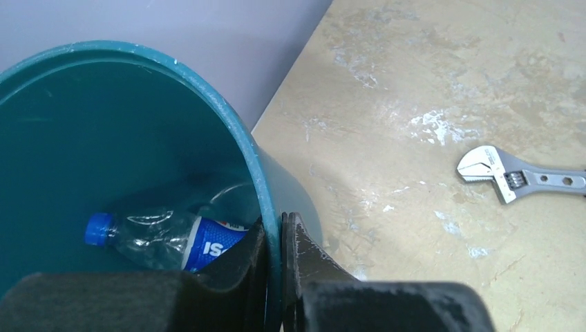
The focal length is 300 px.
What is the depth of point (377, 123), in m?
0.389
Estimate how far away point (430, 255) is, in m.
0.346
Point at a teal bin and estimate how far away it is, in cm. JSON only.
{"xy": [125, 137], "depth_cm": 21.2}
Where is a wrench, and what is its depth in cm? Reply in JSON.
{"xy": [520, 179], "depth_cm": 32.1}
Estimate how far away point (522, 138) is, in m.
0.338
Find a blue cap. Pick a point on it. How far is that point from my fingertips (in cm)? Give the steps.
Where the fingertips would meet: at (281, 216), depth ≈ 14.8 cm
Blue cap: at (100, 220), depth ≈ 22.5 cm
Ahead = object depth − fingertip depth = 22.5 − 14.8 = 7.7 cm
Right of the fingertips ≈ -14.2 cm
Down from the fingertips ≈ 1.6 cm
Straight-line distance = √(ahead² + right² + down²) = √(7.7² + (-14.2)² + 1.6²) = 16.2 cm
